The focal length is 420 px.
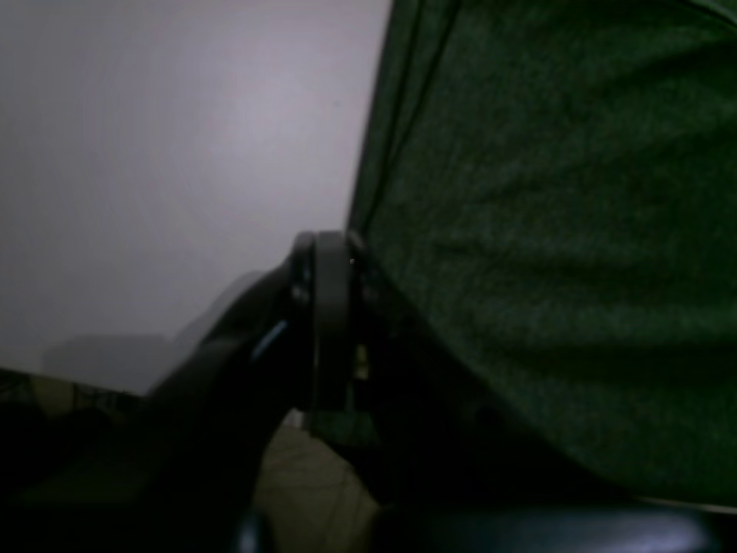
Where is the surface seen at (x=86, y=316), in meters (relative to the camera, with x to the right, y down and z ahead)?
(-0.105, 0.015, 0.145)

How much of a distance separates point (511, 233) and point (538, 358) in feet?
0.151

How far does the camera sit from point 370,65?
15.0 centimetres

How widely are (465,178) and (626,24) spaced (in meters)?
0.078

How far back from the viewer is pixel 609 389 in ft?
0.522

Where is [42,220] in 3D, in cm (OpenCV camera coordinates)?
(-12.2, -2.1, 14.4)

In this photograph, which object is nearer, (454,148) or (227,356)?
(227,356)

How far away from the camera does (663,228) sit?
0.523ft

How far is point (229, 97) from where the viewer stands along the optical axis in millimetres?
148

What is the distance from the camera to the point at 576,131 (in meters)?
0.156

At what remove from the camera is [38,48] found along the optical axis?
0.144m

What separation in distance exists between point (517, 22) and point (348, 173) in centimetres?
7.9

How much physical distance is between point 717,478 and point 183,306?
0.206 metres

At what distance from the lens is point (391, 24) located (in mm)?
151

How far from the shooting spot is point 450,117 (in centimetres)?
15.2

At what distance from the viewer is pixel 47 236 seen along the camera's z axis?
14.4cm

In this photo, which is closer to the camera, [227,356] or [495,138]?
[227,356]

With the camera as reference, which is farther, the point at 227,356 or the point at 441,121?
the point at 441,121

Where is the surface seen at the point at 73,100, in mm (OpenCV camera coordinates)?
(-110, -65, 145)

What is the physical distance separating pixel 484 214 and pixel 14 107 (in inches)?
7.04

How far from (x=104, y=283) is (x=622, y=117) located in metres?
0.196
